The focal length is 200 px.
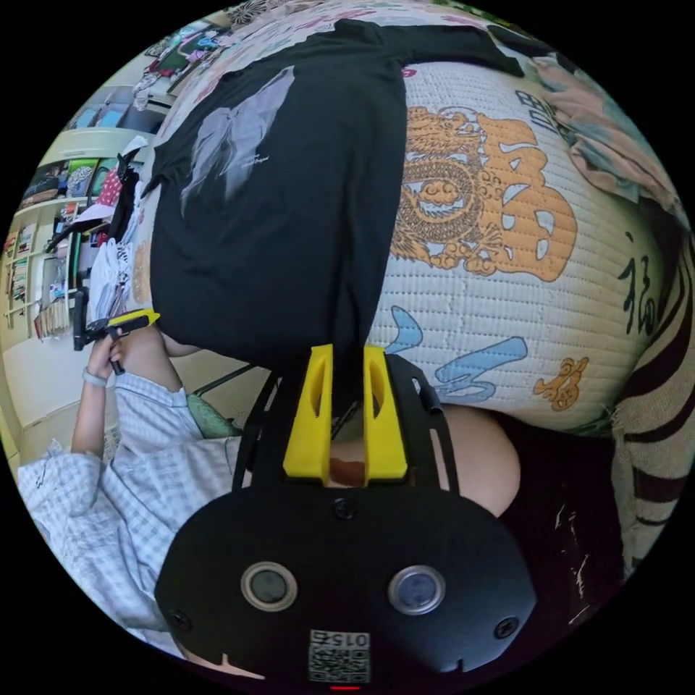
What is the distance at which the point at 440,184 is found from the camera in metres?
0.11

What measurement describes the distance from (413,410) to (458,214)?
0.14 metres

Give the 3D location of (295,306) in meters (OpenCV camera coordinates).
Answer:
(-0.048, -0.044, 0.182)

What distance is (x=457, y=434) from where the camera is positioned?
0.15 meters

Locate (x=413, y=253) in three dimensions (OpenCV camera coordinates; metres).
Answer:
(0.048, -0.073, 0.133)

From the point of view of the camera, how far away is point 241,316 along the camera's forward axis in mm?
213

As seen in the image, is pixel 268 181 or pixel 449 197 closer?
pixel 449 197

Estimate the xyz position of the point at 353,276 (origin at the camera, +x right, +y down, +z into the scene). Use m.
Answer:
(0.005, -0.057, 0.145)

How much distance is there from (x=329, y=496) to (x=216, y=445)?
0.31m

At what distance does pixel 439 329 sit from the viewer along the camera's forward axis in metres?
0.14

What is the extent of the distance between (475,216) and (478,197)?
0.02 meters

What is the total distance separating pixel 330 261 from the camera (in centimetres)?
15.7

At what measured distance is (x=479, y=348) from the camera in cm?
13.1

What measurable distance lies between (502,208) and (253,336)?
0.26 meters

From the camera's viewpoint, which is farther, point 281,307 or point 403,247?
point 281,307

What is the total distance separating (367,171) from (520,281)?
141 millimetres

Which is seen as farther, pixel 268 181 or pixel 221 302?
pixel 221 302

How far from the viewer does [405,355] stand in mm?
157

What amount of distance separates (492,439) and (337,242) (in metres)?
0.21

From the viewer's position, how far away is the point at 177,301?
0.842 feet

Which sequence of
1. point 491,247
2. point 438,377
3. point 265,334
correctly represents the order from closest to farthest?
1. point 491,247
2. point 438,377
3. point 265,334

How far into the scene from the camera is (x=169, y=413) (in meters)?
0.29

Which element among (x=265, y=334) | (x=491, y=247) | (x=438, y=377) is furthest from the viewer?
(x=265, y=334)
